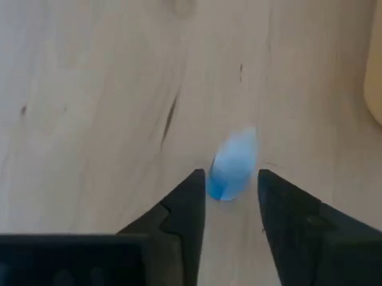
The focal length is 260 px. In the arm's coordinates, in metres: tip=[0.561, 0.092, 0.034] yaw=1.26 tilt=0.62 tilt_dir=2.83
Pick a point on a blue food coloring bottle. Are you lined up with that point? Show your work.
Blue food coloring bottle: pixel (231, 168)
Spot straight below the gripper: (226, 189)
Error right in the picture ≈ 0.001 m
Error up in the picture ≈ 0.009 m
Picture right, in the arm's axes = (cos(yaw), sin(yaw)) = (cos(1.26), sin(1.26)) = (0.306, 0.952)
Picture up, in the arm's axes = (-sin(yaw), cos(yaw)) = (-0.952, 0.306)
Move = error right × picture right + error up × picture up = 0.001 × (0.306, 0.952) + 0.009 × (-0.952, 0.306) = (-0.008, 0.004) m
New position = tip + move = (0.561, 0.092) + (-0.008, 0.004) = (0.553, 0.096) m
Distance to move = √((-0.008)² + 0.004²) = 0.009 m
Lined up (within 0.02 m)? 0.009 < 0.02, so yes
